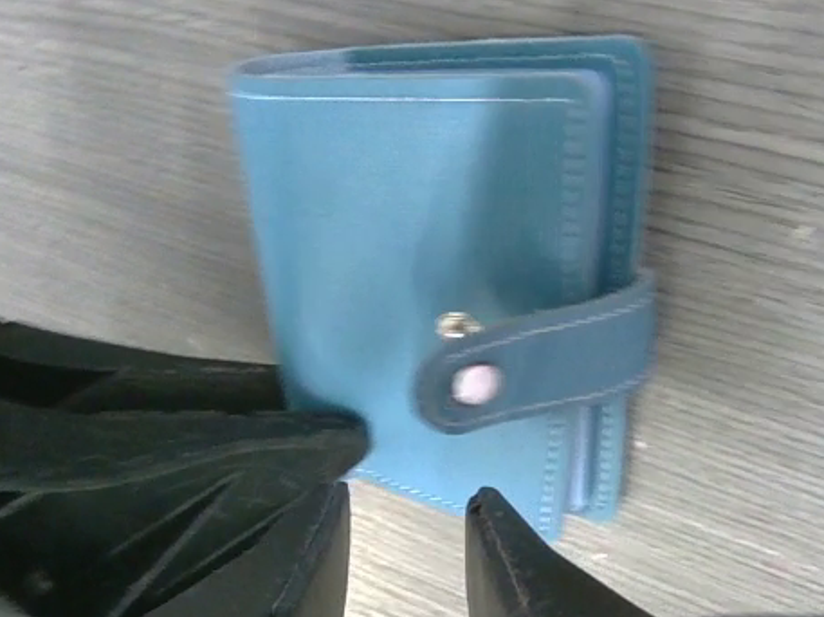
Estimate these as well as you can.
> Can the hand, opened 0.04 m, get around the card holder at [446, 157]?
no
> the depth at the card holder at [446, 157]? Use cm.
Approximately 14.0 cm.
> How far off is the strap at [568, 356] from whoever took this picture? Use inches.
I'd say 5.5 in.
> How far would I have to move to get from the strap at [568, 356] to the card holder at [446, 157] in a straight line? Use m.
approx 0.042 m
